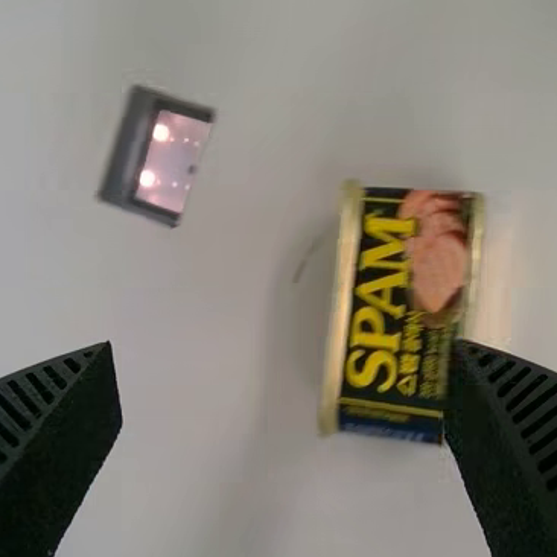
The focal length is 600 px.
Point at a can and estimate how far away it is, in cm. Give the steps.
Position in the image: (410, 242)
Edge pixels: (389, 435), (415, 190)
Apparent size = √((415 − 389)² + (435 − 190)²) = 246 px
True size ≈ 8.9 cm
Distance = focal length × true size ÷ apparent size = 600 × 8.9 ÷ 246 = 21.7 cm
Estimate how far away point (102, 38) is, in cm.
31.2
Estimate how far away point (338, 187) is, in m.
0.275
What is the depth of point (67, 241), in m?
0.320
